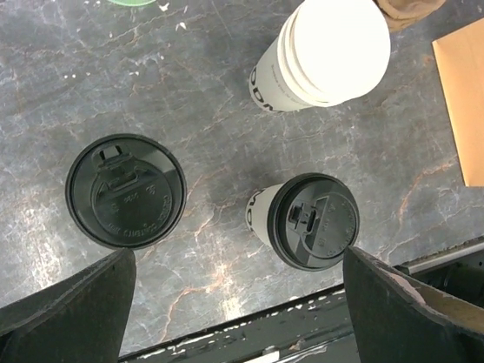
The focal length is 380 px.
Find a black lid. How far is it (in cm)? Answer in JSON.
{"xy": [124, 187], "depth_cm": 27.8}
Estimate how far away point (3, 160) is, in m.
0.35
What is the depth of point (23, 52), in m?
0.35
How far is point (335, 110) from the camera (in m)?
0.47
